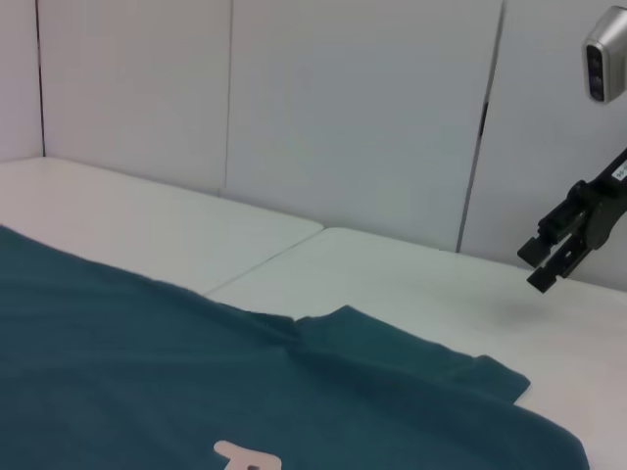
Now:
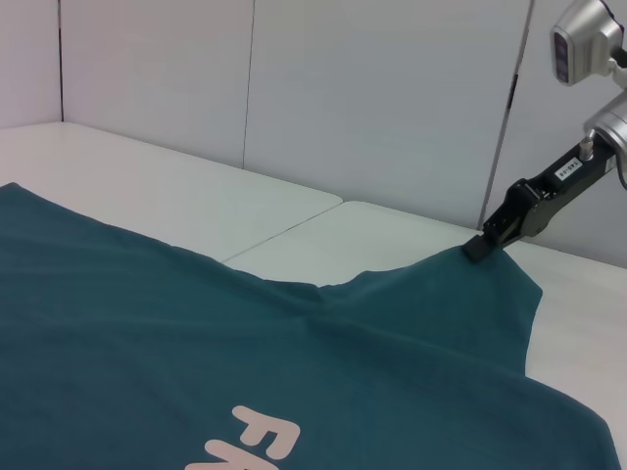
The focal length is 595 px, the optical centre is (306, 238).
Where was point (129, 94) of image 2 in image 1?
[111, 128]
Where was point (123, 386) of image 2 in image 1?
[107, 425]
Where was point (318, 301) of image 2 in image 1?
[296, 334]
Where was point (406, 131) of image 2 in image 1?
[382, 158]
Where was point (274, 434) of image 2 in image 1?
[256, 468]
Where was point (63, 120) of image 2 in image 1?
[44, 155]
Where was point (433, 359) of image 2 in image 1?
[411, 386]
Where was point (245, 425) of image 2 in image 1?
[227, 460]
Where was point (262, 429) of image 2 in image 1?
[243, 464]
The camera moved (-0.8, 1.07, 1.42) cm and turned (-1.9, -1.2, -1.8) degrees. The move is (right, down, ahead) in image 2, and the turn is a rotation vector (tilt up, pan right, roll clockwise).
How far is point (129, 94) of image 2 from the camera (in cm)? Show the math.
In image 1: (111, 128)
Lens distortion: small
Corrected for the turn = (111, 128) rotated by (1.9, 1.2, 1.8) degrees = (127, 102)
Shift in y = 102 - 94 = 8 px, too small to triangulate
Depth: about 103.2 cm
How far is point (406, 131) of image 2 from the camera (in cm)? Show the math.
In image 1: (382, 158)
Lens distortion: small
Corrected for the turn = (382, 158) rotated by (1.9, 1.2, 1.8) degrees = (398, 140)
Shift in y = 140 - 131 = 9 px, too small to triangulate
Depth: about 82.7 cm
